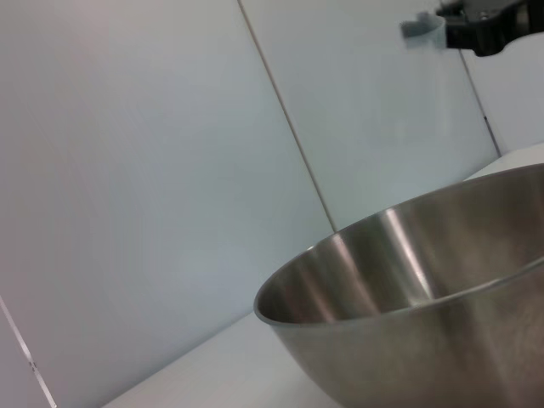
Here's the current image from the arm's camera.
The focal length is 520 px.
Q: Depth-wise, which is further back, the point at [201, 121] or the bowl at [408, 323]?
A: The point at [201, 121] is deeper.
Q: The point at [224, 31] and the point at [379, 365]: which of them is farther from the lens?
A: I think the point at [224, 31].
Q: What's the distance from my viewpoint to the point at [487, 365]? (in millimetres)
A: The point at [487, 365] sits about 217 millimetres away.
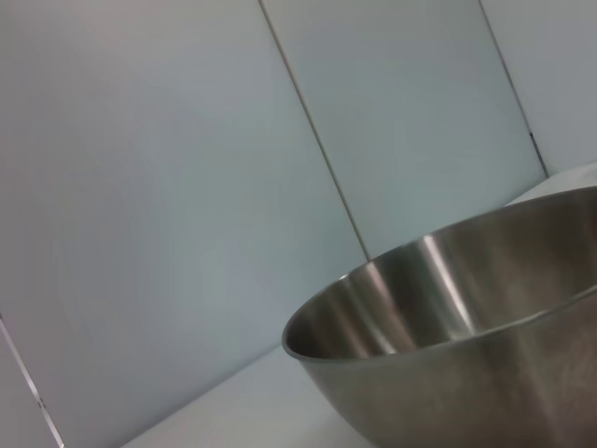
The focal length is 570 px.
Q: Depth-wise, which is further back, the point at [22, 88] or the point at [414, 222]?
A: The point at [414, 222] is deeper.
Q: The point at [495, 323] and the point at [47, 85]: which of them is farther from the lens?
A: I think the point at [47, 85].
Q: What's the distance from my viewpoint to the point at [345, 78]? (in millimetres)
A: The point at [345, 78] sits about 725 millimetres away.
